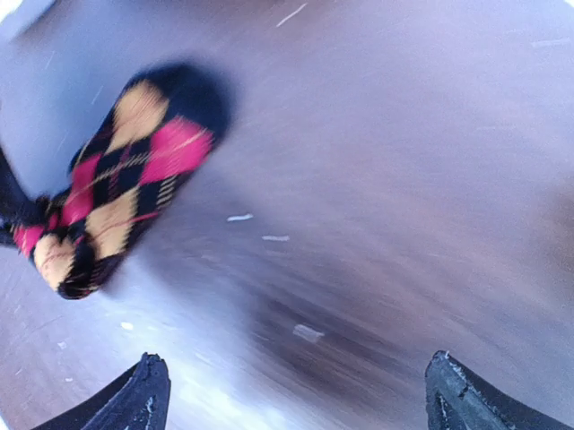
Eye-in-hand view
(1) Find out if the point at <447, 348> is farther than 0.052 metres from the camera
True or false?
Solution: true
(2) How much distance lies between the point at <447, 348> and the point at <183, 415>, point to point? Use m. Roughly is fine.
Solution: 0.14 metres
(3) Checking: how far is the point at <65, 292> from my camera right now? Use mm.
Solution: 124 millimetres
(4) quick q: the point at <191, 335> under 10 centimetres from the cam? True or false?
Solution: false
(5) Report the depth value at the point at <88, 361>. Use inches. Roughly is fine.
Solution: 6 inches
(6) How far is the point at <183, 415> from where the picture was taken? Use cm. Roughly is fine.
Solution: 13 centimetres
